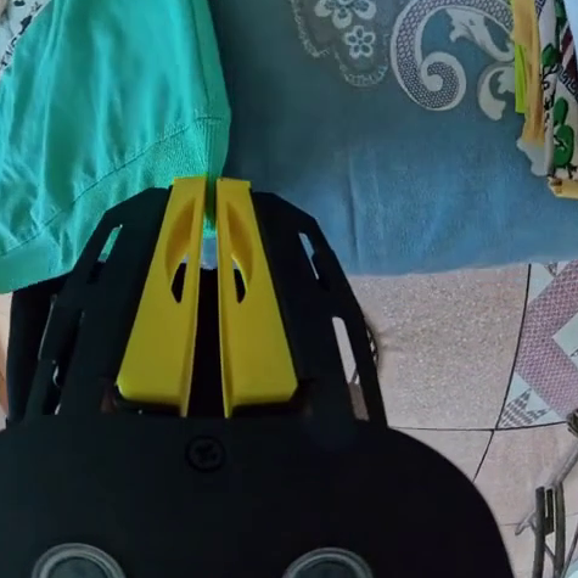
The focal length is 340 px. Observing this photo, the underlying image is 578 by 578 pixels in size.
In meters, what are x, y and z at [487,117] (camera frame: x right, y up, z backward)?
(0.118, 0.085, -0.163)

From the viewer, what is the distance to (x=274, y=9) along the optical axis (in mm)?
168

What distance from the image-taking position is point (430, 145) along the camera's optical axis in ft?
0.592

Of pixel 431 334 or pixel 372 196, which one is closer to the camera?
pixel 372 196

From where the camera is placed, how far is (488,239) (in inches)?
7.73

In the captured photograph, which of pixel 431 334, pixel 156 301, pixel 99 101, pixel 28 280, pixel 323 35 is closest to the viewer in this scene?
pixel 156 301

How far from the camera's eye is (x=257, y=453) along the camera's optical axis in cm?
5.5

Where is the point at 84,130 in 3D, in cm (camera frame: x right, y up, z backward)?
(-19.2, 14.4, -25.5)

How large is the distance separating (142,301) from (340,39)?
188 millimetres

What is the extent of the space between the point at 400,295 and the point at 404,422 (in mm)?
424

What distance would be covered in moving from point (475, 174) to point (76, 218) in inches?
13.84

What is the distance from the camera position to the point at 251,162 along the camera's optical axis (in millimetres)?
219

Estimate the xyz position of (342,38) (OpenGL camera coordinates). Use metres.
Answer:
(0.040, 0.143, -0.166)

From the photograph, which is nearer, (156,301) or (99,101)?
(156,301)

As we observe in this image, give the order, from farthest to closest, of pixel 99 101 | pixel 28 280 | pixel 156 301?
pixel 28 280 > pixel 99 101 > pixel 156 301

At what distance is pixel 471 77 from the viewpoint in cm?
15.6

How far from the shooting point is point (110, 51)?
0.212 metres

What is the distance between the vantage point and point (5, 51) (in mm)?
261

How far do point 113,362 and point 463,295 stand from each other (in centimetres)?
81.5

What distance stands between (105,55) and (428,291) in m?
0.770

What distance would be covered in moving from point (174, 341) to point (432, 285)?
0.783 meters

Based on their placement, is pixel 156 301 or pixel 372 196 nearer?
pixel 156 301

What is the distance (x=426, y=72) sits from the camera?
0.533 feet
